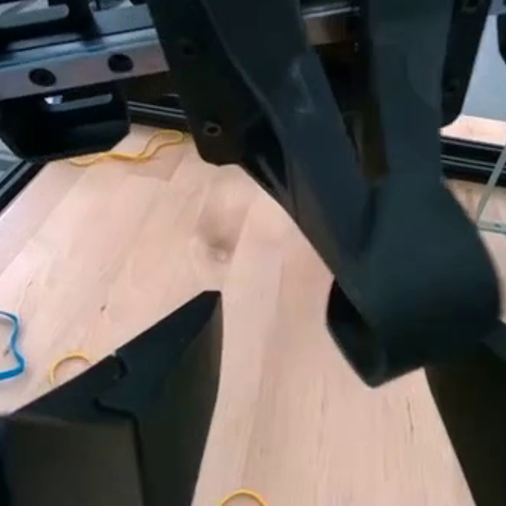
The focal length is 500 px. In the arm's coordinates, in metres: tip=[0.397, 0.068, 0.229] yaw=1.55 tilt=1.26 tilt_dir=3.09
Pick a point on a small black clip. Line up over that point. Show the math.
Small black clip: pixel (407, 320)
Where the gripper would land: (327, 313)
Gap right in the image ≈ 0.006 m
Gap up in the image ≈ -0.028 m
Image right, in the arm's axes = (cos(yaw), sin(yaw)) = (cos(1.55), sin(1.55)) = (0.021, 1.000)
Image up, in the arm's axes = (-sin(yaw), cos(yaw)) = (-1.000, 0.021)
Move = gap right · image right + gap up · image up = 0.006 · (0.021, 1.000) + (-0.028) · (-1.000, 0.021) = (0.028, 0.005) m
Goal = tip + move = (0.397, 0.068) + (0.028, 0.005) = (0.425, 0.073) m
Length of the move = √(0.028² + 0.005²) = 0.028 m
Already lined up (within 0.02 m)? 0.028 ≥ 0.02, so no
